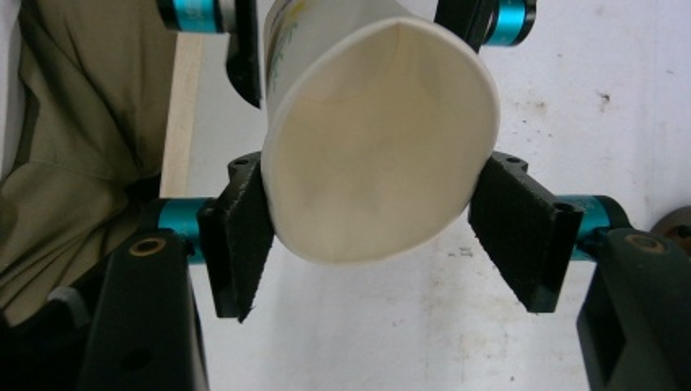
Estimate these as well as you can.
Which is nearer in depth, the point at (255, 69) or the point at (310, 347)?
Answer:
The point at (255, 69)
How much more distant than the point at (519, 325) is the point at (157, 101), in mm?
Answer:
69 millimeters
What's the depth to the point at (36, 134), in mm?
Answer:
233 millimeters
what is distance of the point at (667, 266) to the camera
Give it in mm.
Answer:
61 millimeters
